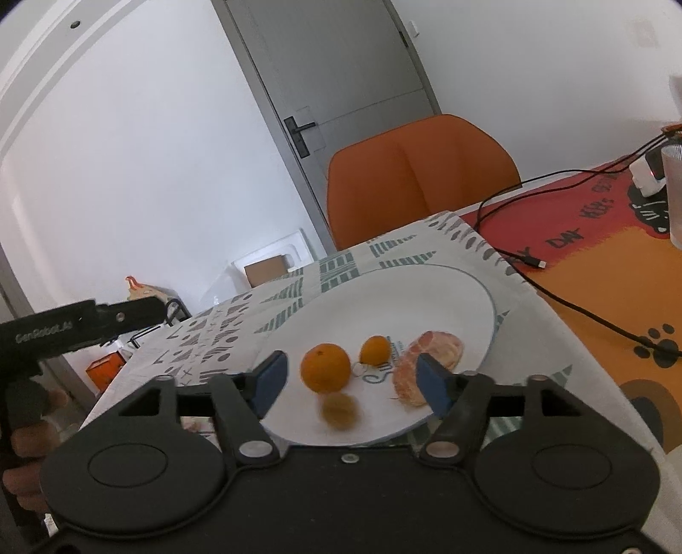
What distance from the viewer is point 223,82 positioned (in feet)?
4.541

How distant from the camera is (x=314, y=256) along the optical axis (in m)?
1.817

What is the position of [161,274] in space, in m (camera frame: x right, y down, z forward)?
(-1.219, -0.047, 1.803)

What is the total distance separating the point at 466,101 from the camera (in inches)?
46.69

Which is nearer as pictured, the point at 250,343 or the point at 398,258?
the point at 250,343

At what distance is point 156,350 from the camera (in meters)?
0.514

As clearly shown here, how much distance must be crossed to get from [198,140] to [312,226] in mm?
833

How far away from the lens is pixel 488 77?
0.924 meters

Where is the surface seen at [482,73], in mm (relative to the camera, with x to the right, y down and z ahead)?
(499, -790, 939)

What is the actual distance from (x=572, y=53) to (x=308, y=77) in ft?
4.309

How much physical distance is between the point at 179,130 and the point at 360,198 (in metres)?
1.402

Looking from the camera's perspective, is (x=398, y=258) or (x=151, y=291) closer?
(x=398, y=258)

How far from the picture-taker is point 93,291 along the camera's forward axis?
1.803 metres

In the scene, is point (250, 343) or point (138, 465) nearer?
point (138, 465)

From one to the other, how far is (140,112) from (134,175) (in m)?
0.397

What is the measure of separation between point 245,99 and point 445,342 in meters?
1.706

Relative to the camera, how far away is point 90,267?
5.673 feet

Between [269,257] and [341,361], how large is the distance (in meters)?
1.617

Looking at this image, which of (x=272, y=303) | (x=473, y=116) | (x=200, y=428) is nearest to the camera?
(x=200, y=428)

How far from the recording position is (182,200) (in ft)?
5.361

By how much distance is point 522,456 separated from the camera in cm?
4.9

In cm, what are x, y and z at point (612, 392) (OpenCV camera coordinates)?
(15.7, 6.6, 13.3)

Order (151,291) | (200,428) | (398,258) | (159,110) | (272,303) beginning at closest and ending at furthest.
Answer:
(200,428)
(398,258)
(272,303)
(159,110)
(151,291)
